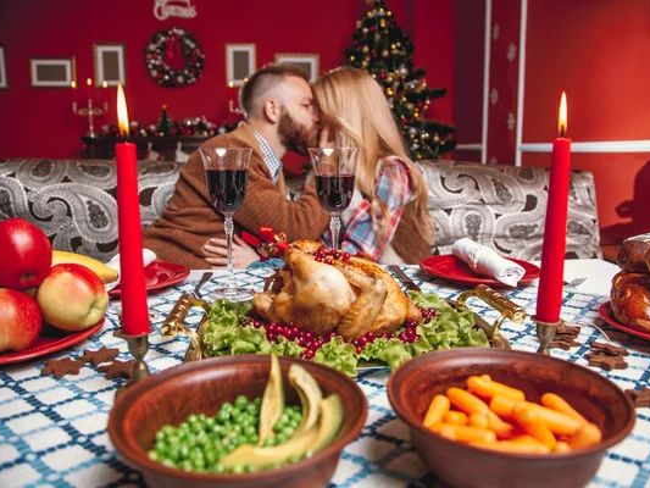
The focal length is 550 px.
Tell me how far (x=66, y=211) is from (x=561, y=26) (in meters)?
3.41

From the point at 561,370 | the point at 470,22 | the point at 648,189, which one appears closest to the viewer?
the point at 561,370

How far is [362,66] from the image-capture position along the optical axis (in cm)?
434

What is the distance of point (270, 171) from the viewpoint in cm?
238

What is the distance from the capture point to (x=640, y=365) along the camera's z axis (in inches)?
35.2

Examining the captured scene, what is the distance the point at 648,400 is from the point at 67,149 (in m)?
6.24

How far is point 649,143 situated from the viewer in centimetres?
311

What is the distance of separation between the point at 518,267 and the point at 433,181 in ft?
4.66

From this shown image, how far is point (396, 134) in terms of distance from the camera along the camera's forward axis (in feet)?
8.33

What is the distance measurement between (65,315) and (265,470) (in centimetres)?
62

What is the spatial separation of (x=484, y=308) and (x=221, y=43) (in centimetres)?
556

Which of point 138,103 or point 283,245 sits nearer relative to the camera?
point 283,245

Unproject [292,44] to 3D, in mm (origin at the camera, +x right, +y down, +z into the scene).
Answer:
(-364, -2207, 6118)

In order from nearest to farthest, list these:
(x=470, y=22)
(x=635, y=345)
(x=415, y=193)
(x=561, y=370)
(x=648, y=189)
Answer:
(x=561, y=370) → (x=635, y=345) → (x=415, y=193) → (x=648, y=189) → (x=470, y=22)

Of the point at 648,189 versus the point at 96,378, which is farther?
the point at 648,189

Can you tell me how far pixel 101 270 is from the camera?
3.83 feet

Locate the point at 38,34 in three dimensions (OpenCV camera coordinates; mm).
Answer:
(-2967, -2166, 5732)

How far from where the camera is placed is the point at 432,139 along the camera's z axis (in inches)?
178

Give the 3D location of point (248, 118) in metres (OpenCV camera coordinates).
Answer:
(-0.38, -0.61, 2.71)

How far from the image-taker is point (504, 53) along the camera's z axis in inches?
182

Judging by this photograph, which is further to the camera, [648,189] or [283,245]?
[648,189]

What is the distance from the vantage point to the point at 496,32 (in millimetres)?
4714

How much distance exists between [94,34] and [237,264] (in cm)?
481
